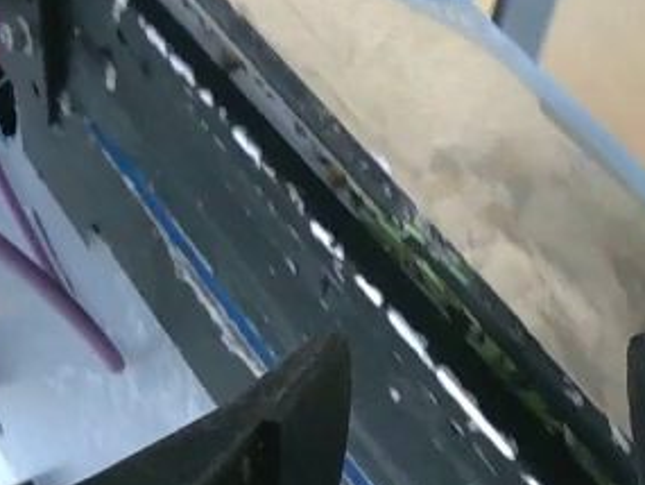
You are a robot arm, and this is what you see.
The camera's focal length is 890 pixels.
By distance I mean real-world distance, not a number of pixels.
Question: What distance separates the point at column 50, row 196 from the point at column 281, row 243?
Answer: 0.199 m

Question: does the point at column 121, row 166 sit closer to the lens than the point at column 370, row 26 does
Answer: No

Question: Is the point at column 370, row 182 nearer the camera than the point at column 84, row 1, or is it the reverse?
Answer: The point at column 370, row 182

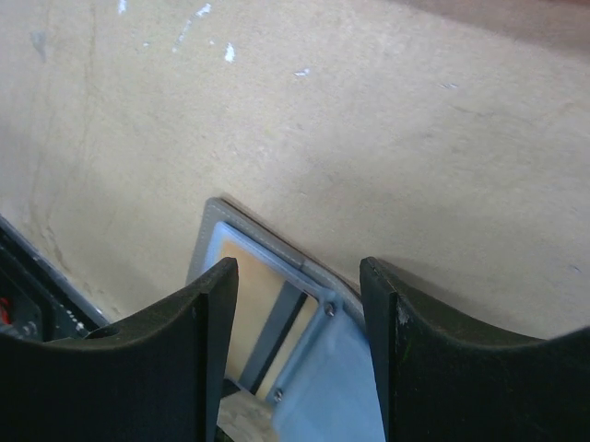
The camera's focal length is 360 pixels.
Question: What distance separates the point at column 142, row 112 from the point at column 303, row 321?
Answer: 0.138 m

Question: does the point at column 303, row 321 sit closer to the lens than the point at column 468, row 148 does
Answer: No

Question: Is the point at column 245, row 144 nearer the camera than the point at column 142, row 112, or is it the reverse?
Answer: The point at column 245, row 144

